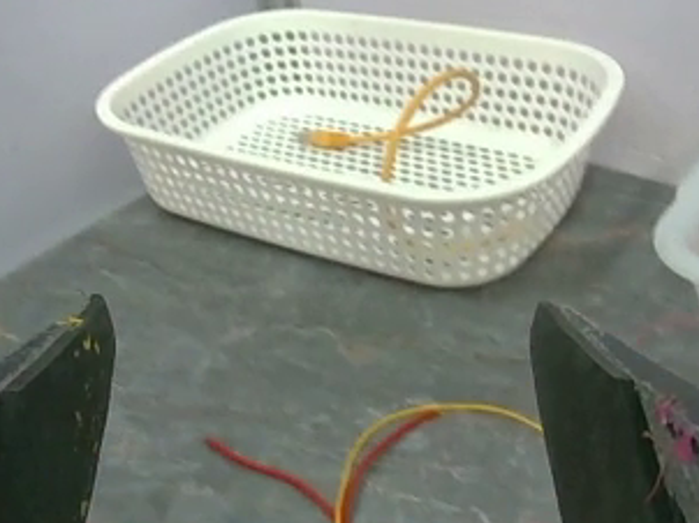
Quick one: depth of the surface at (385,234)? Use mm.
552 millimeters.

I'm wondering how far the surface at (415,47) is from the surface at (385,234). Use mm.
238 millimeters.

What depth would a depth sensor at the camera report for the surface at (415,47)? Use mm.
728 millimeters.

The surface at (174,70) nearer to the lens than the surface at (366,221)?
No.

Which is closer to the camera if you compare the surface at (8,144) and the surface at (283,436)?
The surface at (283,436).

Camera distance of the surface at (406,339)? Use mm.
541 millimeters.

